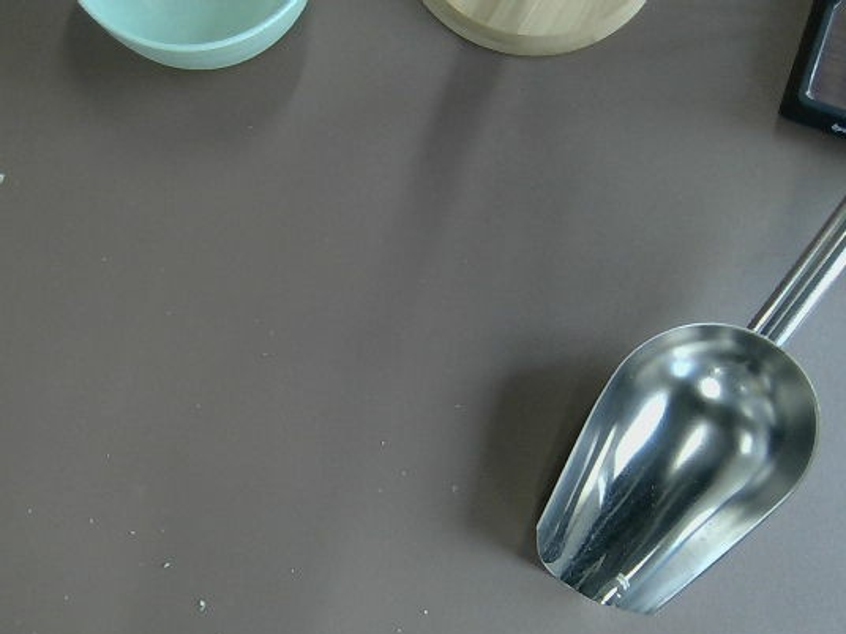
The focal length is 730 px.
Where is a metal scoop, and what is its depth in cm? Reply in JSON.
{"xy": [696, 440], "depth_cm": 36.2}
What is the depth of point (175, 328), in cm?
38.9
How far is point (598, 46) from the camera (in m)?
0.405
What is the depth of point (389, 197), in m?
0.396
